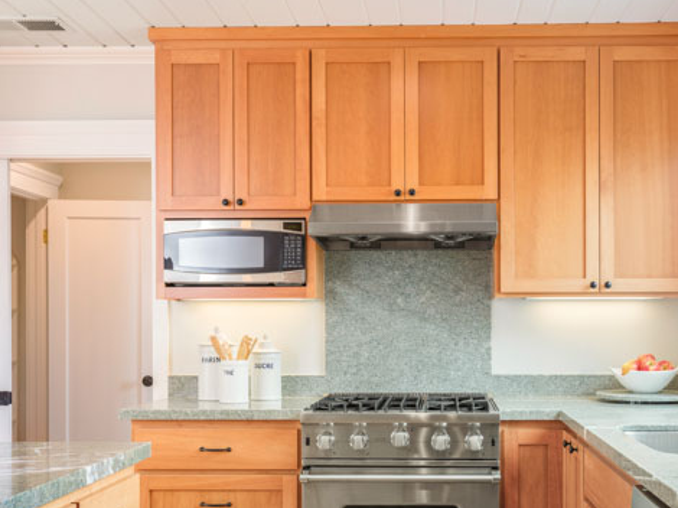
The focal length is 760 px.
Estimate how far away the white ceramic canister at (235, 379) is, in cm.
315.0
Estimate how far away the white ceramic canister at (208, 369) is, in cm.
322.7
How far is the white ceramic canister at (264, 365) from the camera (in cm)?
321.5
